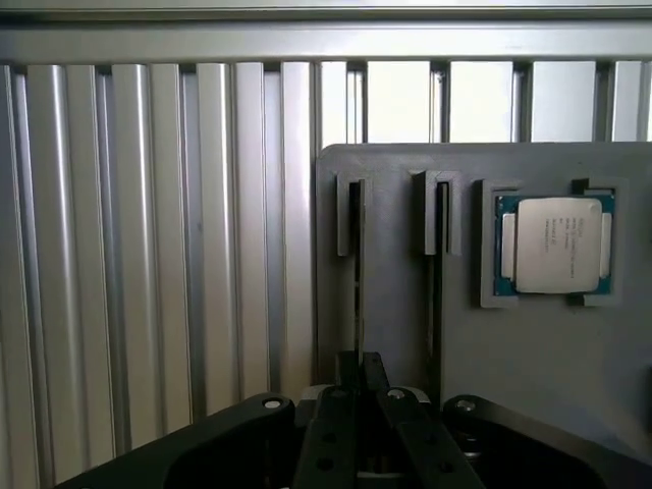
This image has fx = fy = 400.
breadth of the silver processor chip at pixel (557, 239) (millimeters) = 38
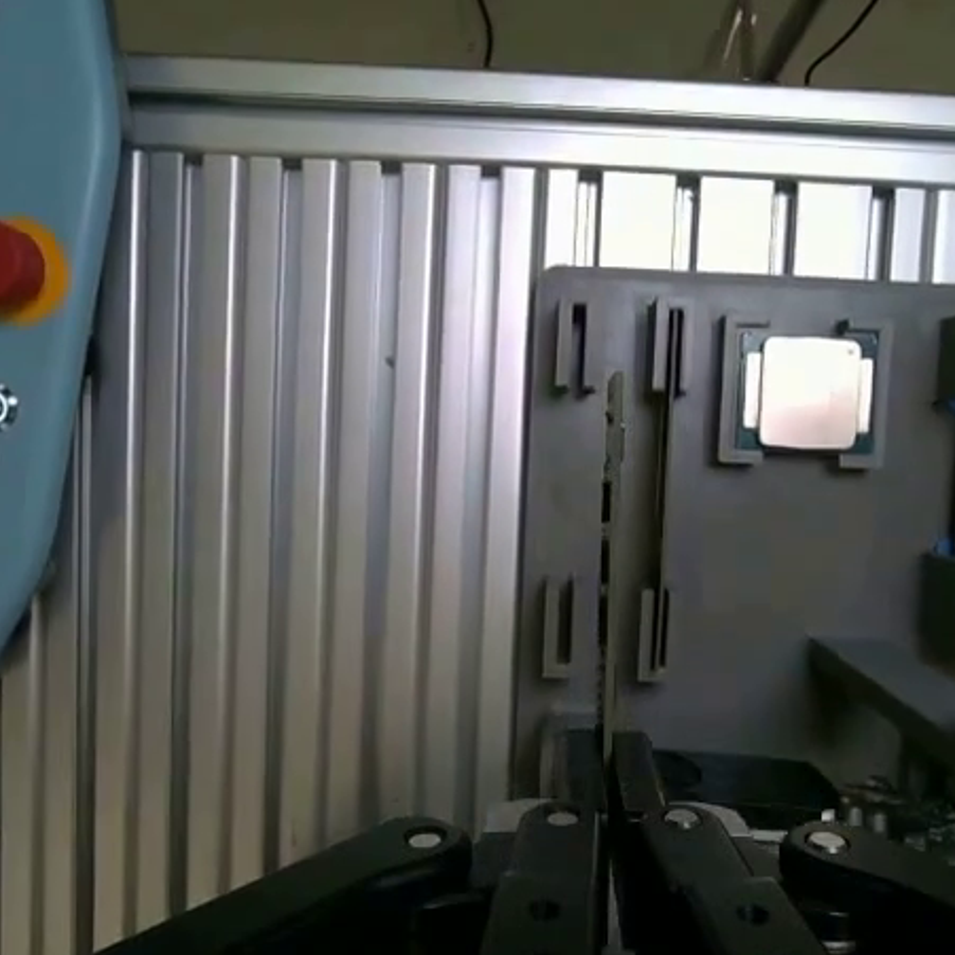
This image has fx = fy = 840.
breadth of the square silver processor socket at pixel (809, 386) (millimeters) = 49
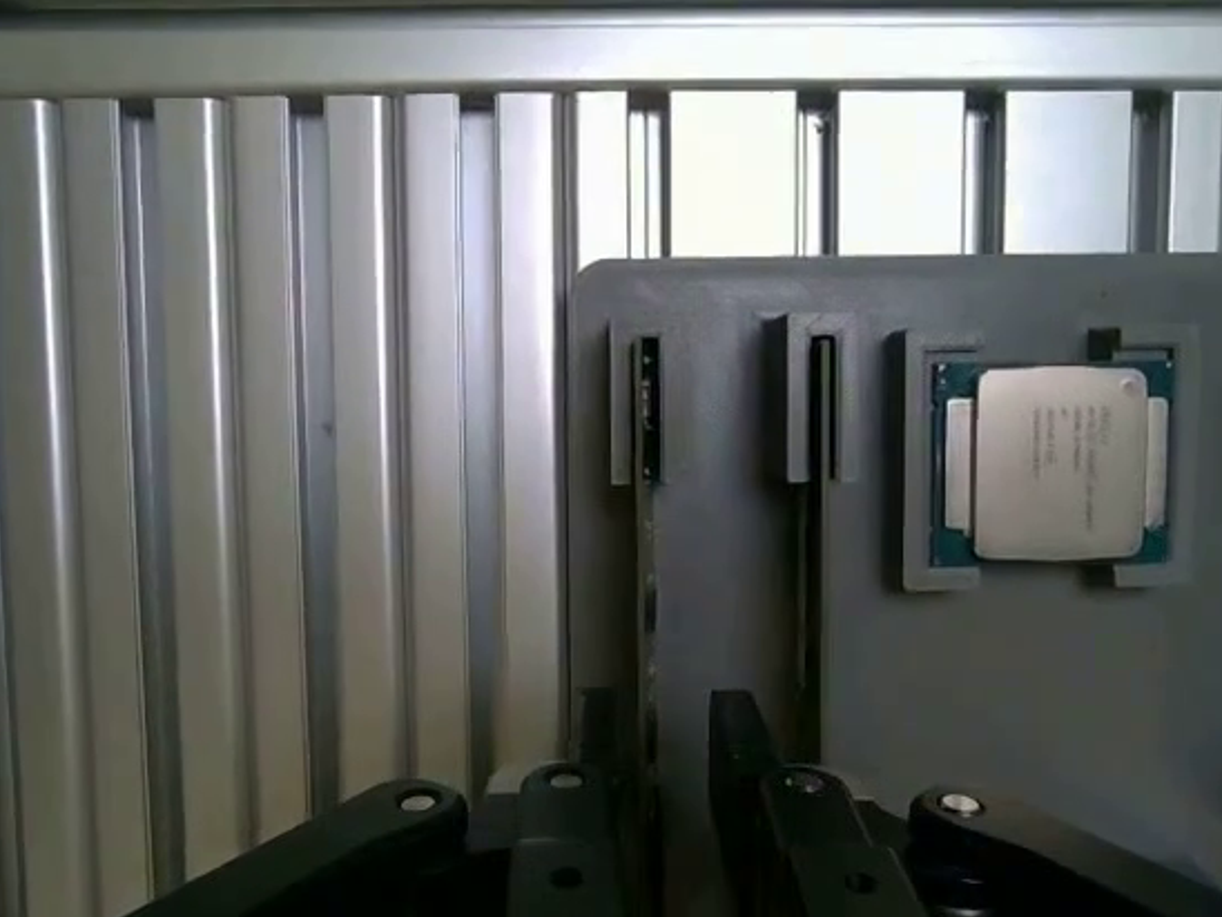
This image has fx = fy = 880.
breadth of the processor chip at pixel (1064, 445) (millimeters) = 38
